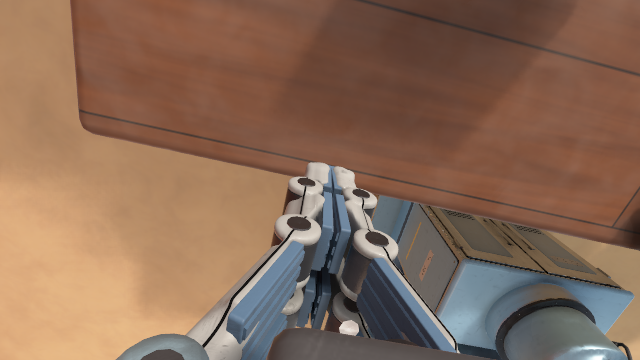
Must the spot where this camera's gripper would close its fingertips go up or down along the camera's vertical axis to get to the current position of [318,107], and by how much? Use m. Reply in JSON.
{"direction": "up", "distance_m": 0.089}

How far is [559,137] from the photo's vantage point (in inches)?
11.55

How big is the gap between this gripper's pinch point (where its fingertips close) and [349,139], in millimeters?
161

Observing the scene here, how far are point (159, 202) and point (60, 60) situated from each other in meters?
0.595

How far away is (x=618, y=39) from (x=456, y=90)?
0.460 feet

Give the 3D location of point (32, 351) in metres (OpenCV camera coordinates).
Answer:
(-1.525, 0.909, 1.580)

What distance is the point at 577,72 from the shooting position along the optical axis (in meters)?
0.270

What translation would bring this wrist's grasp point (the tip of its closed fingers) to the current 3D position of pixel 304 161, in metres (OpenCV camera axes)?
(-0.016, -0.039, 0.155)

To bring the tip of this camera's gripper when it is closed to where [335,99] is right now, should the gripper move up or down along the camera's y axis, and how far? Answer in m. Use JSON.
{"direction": "up", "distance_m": 0.096}

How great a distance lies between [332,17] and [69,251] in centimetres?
163.2

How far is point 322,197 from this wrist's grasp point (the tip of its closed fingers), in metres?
0.034

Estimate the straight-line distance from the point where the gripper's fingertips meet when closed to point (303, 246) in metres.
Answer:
0.063

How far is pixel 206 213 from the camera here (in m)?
1.259

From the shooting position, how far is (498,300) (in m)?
0.644

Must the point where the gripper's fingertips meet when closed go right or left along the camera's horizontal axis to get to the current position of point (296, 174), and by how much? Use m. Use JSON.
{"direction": "left", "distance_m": 0.025}

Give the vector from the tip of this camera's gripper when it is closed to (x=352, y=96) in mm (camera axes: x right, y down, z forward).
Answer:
(30, -98, 131)

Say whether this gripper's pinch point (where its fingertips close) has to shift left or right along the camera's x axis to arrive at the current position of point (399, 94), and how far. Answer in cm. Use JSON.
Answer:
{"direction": "right", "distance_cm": 7.4}

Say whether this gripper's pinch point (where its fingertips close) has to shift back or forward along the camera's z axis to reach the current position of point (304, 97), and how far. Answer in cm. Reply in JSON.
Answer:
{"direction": "forward", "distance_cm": 13.1}

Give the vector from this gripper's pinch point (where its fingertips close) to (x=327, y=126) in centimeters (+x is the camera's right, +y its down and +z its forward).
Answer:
(0.7, -7.2, 14.2)

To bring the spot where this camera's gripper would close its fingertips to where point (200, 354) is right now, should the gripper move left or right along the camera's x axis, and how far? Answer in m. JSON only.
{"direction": "left", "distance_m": 0.020}
